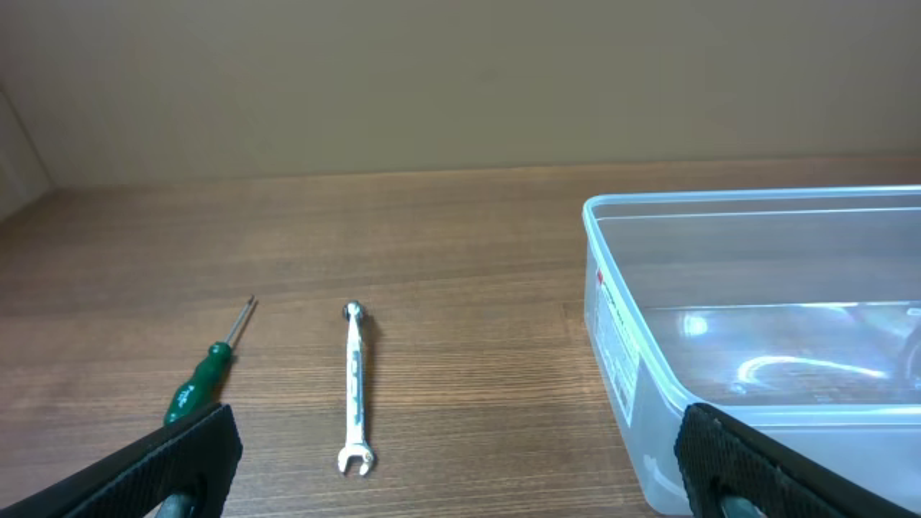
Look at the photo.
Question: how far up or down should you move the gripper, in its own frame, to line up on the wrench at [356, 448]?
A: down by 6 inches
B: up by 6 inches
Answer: A

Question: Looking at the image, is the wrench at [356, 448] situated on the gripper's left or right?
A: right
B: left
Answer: B

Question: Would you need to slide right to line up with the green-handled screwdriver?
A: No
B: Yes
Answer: A

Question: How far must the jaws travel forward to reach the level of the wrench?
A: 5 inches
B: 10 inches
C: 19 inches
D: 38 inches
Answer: A

